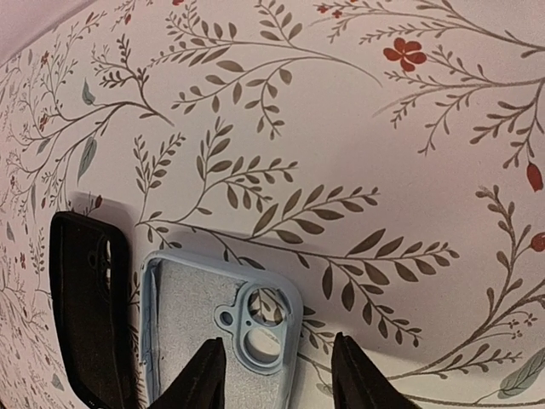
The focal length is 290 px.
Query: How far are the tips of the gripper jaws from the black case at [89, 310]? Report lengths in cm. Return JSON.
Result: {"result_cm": 12.9}
